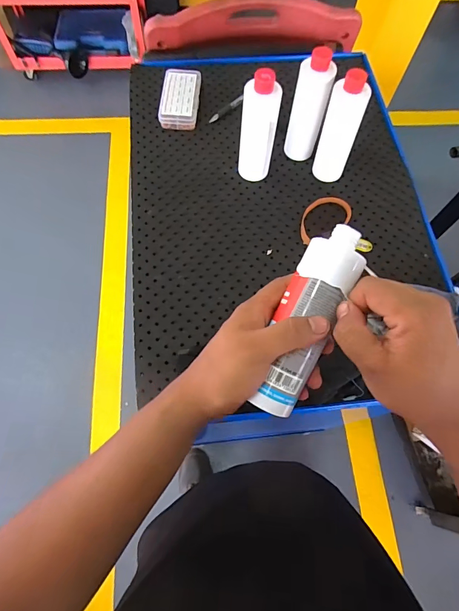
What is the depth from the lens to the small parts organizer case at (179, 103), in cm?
66.4
